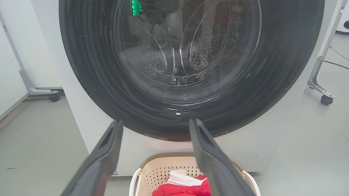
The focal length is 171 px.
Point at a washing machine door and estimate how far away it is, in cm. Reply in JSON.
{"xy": [94, 77], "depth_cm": 36.2}
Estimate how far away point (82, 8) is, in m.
0.303
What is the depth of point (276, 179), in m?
0.552
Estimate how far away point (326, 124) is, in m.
0.771
